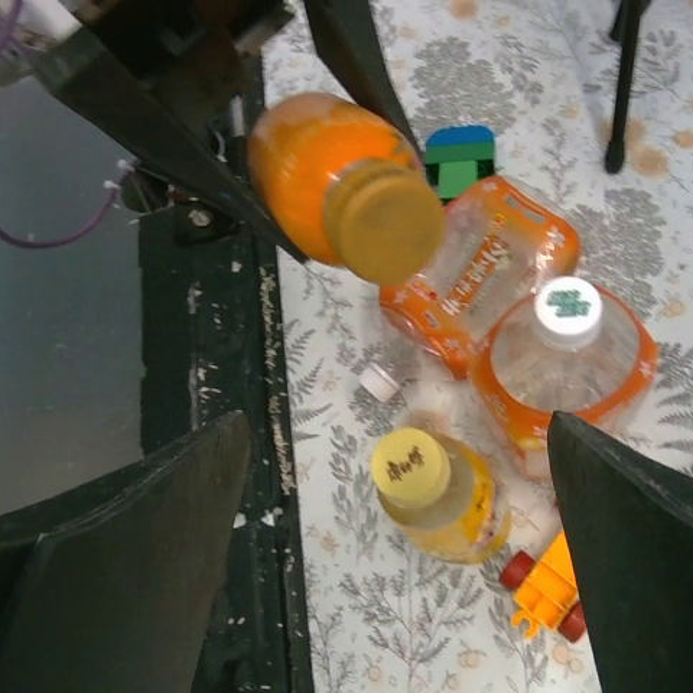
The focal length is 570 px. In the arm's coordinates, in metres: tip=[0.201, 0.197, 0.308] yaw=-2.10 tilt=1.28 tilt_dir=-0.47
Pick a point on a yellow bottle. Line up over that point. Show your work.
Yellow bottle: at (439, 491)
Going straight down, the gripper lands at: (439, 479)
Gap right in the picture ≈ -0.002 m
Gap up in the picture ≈ -0.003 m
Picture right, in the arm's axes = (cos(yaw), sin(yaw)) = (cos(-2.10), sin(-2.10)) = (-0.505, -0.863)
Picture up, in the arm's axes = (-sin(yaw), cos(yaw)) = (0.863, -0.505)
Move = gap right × picture right + gap up × picture up = -0.002 × (-0.505, -0.863) + (-0.003) × (0.863, -0.505) = (-0.002, 0.003) m
Target = tip + move = (0.201, 0.197) + (-0.002, 0.003) = (0.199, 0.200) m
Length of the move = √((-0.002)² + 0.003²) = 0.004 m
Lined up already (within 0.02 m)? 0.004 < 0.02, so yes
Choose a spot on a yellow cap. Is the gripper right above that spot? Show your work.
Yellow cap: at (410, 465)
Going straight down, the gripper lands at: (439, 479)
Gap right in the picture ≈ -0.011 m
Gap up in the picture ≈ 0.005 m
Picture right, in the arm's axes = (cos(yaw), sin(yaw)) = (cos(-2.10), sin(-2.10)) = (-0.505, -0.863)
Picture up, in the arm's axes = (-sin(yaw), cos(yaw)) = (0.863, -0.505)
Move = gap right × picture right + gap up × picture up = -0.011 × (-0.505, -0.863) + 0.005 × (0.863, -0.505) = (0.010, 0.007) m
Target = tip + move = (0.201, 0.197) + (0.010, 0.007) = (0.211, 0.204) m
Length of the move = √(0.010² + 0.007²) = 0.012 m
Lined up (within 0.02 m)? 0.012 < 0.02, so yes
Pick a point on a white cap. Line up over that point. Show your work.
White cap: at (568, 302)
Going straight down, the gripper lands at: (439, 479)
Gap right in the picture ≈ 0.057 m
Gap up in the picture ≈ 0.079 m
Picture right, in the arm's axes = (cos(yaw), sin(yaw)) = (cos(-2.10), sin(-2.10)) = (-0.505, -0.863)
Picture up, in the arm's axes = (-sin(yaw), cos(yaw)) = (0.863, -0.505)
Move = gap right × picture right + gap up × picture up = 0.057 × (-0.505, -0.863) + 0.079 × (0.863, -0.505) = (0.039, -0.089) m
Target = tip + move = (0.201, 0.197) + (0.039, -0.089) = (0.240, 0.108) m
Length of the move = √(0.039² + (-0.089)²) = 0.097 m
Lined up already (within 0.02 m)? 0.097 ≥ 0.02, so no
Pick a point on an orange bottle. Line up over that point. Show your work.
Orange bottle: at (340, 179)
Going straight down, the gripper lands at: (439, 479)
Gap right in the picture ≈ -0.025 m
Gap up in the picture ≈ 0.093 m
Picture right, in the arm's axes = (cos(yaw), sin(yaw)) = (cos(-2.10), sin(-2.10)) = (-0.505, -0.863)
Picture up, in the arm's axes = (-sin(yaw), cos(yaw)) = (0.863, -0.505)
Move = gap right × picture right + gap up × picture up = -0.025 × (-0.505, -0.863) + 0.093 × (0.863, -0.505) = (0.093, -0.025) m
Target = tip + move = (0.201, 0.197) + (0.093, -0.025) = (0.294, 0.172) m
Length of the move = √(0.093² + (-0.025)²) = 0.096 m
Lined up already (within 0.02 m)? 0.096 ≥ 0.02, so no
